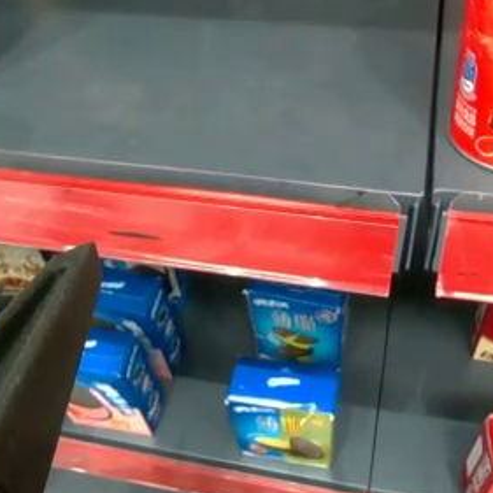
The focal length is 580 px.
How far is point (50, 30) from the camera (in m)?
0.37
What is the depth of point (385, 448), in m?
0.61
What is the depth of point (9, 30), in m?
0.37
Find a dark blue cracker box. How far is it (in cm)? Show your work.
Position in the image: (299, 316)
Edge pixels: (251, 318), (343, 330)
Size in pixels = sqrt((343 - 251)^2 + (330 - 318)^2) = 93 px
Actual size ≈ 9.7 cm
Depth = focal length * actual size / size in pixels = 580 * 9.7 / 93 = 60.5 cm
